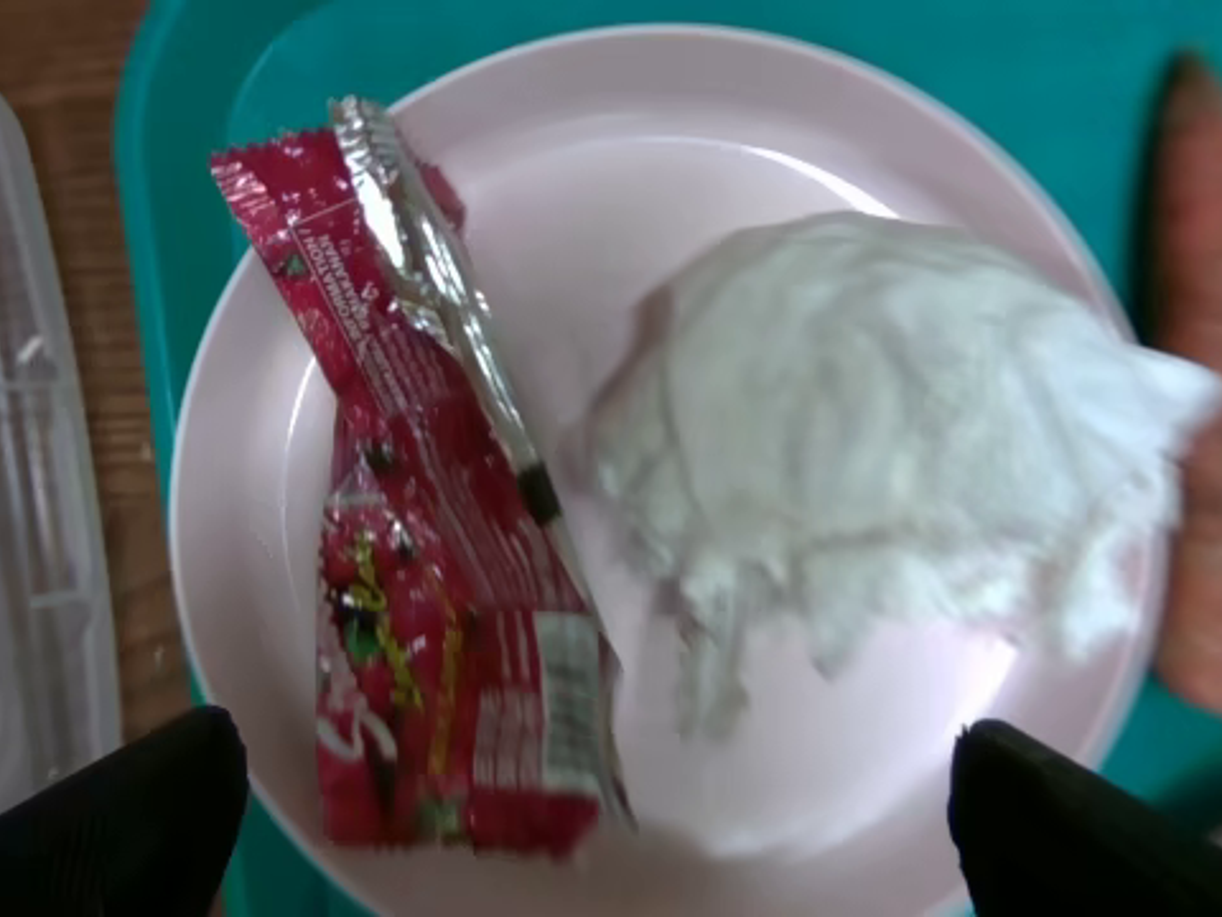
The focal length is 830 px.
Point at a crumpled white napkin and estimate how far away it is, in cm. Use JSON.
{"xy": [879, 459], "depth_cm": 14.0}
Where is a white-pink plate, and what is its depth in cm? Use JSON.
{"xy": [805, 128], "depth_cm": 15.6}
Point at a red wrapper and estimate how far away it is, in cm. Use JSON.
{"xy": [421, 587], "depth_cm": 15.8}
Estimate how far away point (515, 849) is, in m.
0.16
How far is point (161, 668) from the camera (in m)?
0.19
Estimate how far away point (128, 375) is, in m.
0.18
